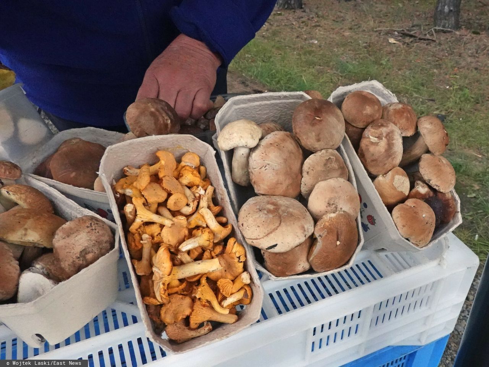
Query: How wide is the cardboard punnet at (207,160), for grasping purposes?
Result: 117 mm.
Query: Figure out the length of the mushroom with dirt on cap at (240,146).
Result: 65 mm.
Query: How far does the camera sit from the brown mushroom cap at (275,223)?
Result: 445 mm.
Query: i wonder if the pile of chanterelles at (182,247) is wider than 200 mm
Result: No.
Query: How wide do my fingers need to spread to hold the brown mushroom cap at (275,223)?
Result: 69 mm.
